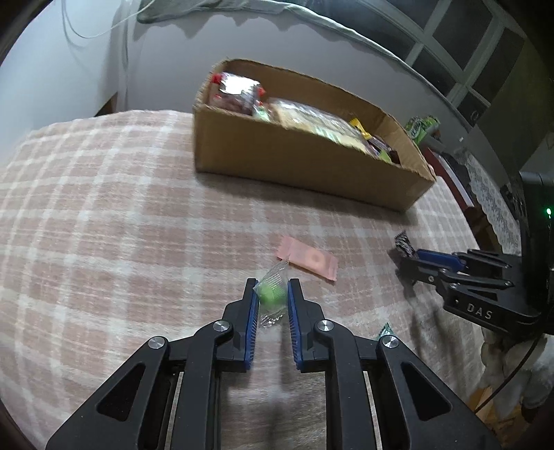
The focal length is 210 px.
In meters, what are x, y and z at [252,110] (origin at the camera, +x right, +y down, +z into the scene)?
(-0.018, -0.101, 0.160)

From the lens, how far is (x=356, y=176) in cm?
17.9

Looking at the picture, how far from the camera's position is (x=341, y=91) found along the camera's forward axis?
0.255 m

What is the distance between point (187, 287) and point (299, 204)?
4.60 inches

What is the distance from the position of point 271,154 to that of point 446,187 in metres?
0.439

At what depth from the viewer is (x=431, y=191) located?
0.312 m

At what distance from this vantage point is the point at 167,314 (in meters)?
0.110

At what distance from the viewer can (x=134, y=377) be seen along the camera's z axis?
49 millimetres

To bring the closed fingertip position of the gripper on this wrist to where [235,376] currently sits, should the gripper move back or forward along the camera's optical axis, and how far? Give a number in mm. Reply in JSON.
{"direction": "back", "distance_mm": 30}

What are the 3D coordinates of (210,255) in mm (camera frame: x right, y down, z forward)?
(-42, 17, 139)

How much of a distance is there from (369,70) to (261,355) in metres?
0.804

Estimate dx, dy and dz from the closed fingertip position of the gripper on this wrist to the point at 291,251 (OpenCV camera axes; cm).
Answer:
(1.4, -1.9, 2.6)

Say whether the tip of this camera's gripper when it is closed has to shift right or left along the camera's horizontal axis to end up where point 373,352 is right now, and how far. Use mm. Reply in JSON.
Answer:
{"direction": "right", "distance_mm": 39}

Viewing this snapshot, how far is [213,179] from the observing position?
174mm

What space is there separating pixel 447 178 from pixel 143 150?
92.7cm

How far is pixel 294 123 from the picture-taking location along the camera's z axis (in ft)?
0.622

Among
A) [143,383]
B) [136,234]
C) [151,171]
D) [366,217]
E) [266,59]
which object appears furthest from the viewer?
[266,59]

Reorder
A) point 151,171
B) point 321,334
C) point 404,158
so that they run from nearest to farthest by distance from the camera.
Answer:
1. point 321,334
2. point 151,171
3. point 404,158

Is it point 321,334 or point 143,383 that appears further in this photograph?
point 321,334

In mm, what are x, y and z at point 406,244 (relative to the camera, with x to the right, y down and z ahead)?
(132, 14, 181)

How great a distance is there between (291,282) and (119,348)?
11.2 cm

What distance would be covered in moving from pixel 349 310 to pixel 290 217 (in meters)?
0.089

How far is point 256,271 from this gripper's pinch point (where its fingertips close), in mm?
18

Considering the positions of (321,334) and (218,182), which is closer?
(321,334)

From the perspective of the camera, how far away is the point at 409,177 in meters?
0.174

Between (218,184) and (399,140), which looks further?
(399,140)

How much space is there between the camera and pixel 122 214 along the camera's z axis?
13.1 cm
